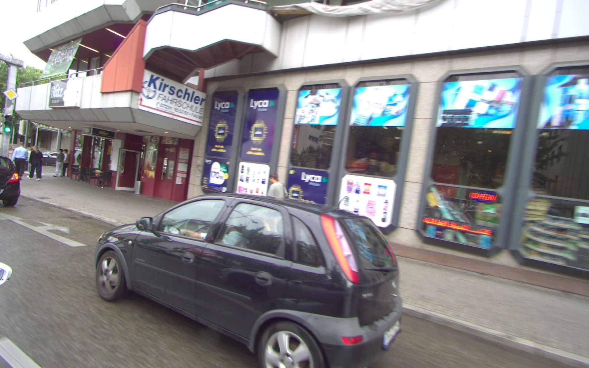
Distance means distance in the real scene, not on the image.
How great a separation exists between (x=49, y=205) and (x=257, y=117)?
725cm

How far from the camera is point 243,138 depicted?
10480 millimetres

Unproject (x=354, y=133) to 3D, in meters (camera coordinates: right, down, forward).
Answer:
(1.65, -1.59, 8.53)

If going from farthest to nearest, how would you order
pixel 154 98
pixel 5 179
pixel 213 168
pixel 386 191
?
pixel 213 168 > pixel 154 98 > pixel 5 179 > pixel 386 191

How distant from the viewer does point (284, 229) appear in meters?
3.40

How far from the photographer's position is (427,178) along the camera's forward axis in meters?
6.98

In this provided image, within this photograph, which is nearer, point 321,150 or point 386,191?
point 386,191

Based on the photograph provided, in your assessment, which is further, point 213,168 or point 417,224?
point 213,168

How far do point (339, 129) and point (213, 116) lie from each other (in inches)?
215

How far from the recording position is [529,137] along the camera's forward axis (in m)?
6.02

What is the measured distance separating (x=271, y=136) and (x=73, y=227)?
5.82 m

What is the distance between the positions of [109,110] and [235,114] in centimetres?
431

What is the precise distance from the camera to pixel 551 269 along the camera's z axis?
5746 millimetres

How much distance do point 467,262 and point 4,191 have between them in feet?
38.5

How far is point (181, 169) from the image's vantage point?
1400 cm

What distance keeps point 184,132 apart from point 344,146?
6647 millimetres

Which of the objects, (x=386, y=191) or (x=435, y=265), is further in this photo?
(x=386, y=191)

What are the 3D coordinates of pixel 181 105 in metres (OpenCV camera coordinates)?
(-4.20, -3.08, 11.08)

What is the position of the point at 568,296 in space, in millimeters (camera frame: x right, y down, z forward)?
(4940, 1817, 5482)

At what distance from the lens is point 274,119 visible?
9.81 metres

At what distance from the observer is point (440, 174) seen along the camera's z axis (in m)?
7.65

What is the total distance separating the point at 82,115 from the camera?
1202 centimetres

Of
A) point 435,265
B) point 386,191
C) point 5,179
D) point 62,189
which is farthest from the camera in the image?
point 62,189
